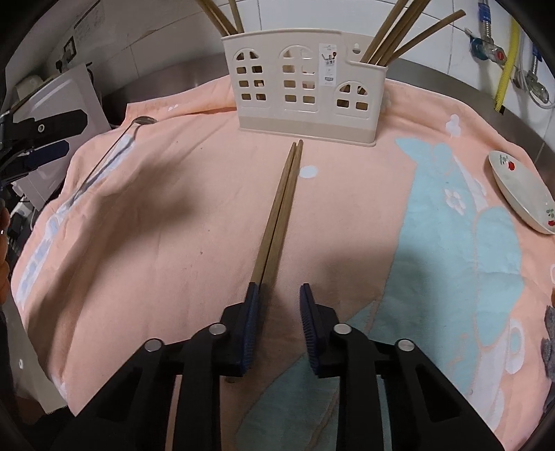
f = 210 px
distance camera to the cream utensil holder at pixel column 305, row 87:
19.8 cm.
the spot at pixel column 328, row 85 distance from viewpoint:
18.8 cm.
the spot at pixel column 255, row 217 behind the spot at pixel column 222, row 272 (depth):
2.8 cm.
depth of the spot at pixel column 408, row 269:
13.7 cm.
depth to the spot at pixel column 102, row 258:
16.3 cm.
